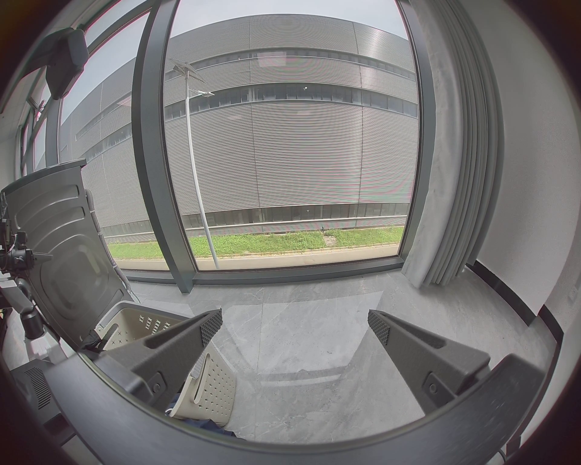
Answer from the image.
Between the surface at (350, 325) and the surface at (248, 229), the nearer to the camera turns out to be the surface at (350, 325).
Between the surface at (407, 222) and the surface at (216, 101), the nearer to the camera turns out to be the surface at (216, 101).
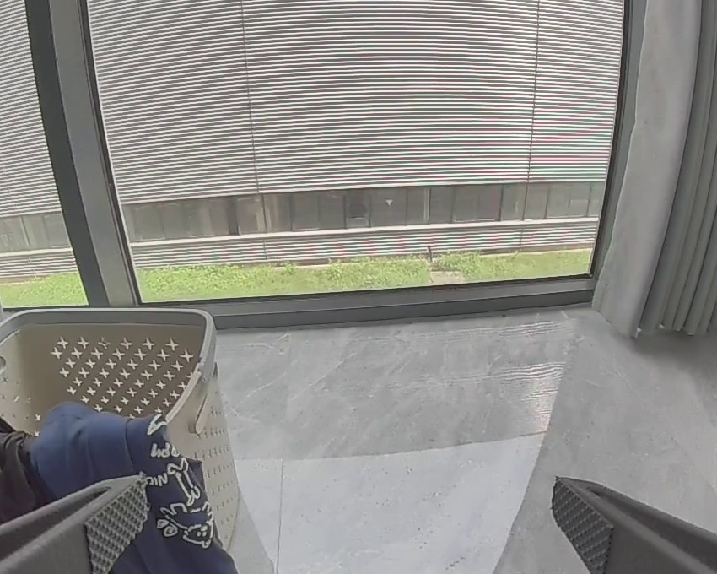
Between the surface at (460, 139) and the surface at (148, 338), the nearer to the camera turns out to be the surface at (148, 338).
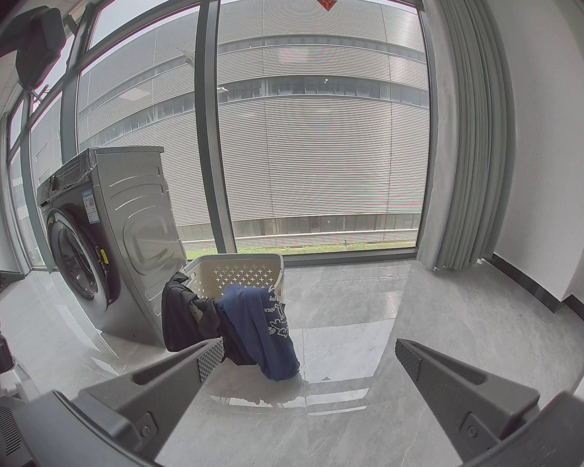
Between the surface at (197, 240) and the surface at (451, 311), the nearer to the camera turns out to be the surface at (451, 311).
